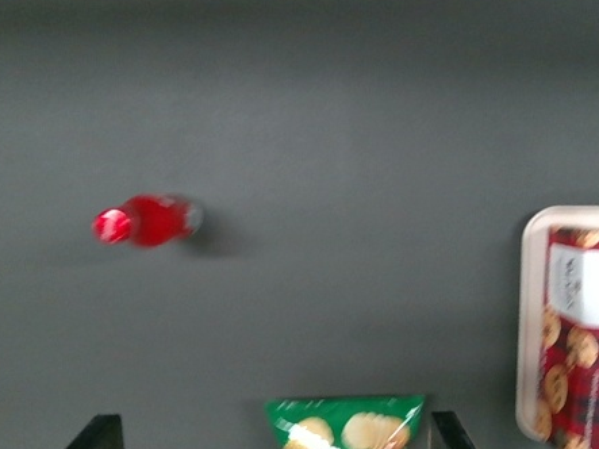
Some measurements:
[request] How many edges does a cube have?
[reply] A cube has twelve edges.
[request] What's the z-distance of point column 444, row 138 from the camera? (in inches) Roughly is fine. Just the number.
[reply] 23
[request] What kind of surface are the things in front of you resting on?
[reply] They are resting on a plain, dark grey surface.
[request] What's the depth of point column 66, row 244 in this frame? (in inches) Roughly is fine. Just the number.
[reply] 24
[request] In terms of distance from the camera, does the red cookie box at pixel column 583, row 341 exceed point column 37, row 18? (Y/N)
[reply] N
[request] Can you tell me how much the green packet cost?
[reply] No, I can't tell its price.
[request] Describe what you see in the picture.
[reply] A small red bottle-shaped object lies on a grey surface, with a green snack packet at the bottom edge near my dark gripper fingers and a pale-edged package showing cookies on the right.
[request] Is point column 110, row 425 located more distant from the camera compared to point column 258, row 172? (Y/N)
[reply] N
